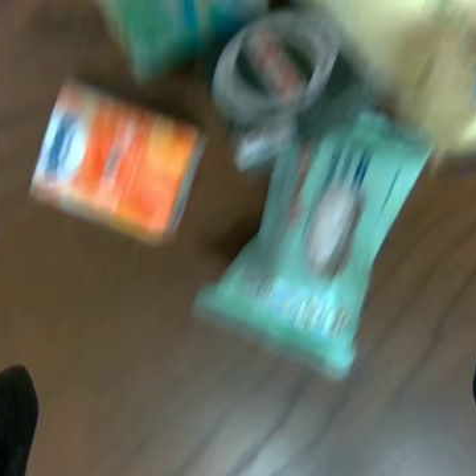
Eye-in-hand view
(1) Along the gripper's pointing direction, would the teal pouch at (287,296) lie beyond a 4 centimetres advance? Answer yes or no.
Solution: Yes
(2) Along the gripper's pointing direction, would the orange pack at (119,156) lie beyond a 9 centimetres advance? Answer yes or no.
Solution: Yes
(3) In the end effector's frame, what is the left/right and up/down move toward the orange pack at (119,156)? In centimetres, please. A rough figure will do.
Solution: Left 6 centimetres / up 2 centimetres
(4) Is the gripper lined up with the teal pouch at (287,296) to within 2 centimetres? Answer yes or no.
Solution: No
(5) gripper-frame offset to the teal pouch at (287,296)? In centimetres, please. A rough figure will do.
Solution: Right 2 centimetres / down 3 centimetres / forward 9 centimetres
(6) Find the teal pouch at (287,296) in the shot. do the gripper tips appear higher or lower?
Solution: Lower
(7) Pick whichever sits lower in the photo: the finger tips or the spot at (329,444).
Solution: The spot at (329,444)
